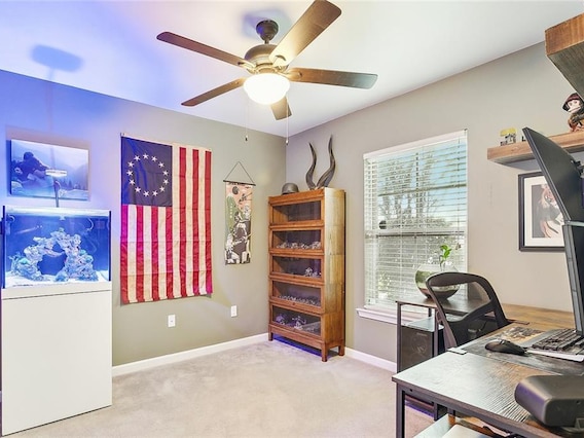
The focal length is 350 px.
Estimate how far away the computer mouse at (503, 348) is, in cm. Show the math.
Edge pixels: (485, 344), (526, 349)
True size ≈ 14.8 cm
Size in the image = √((526 - 485)² + (349 - 344)²) = 41 px
Depth = focal length × true size / size in the image = 350 × 14.8 / 41 = 126.3 cm
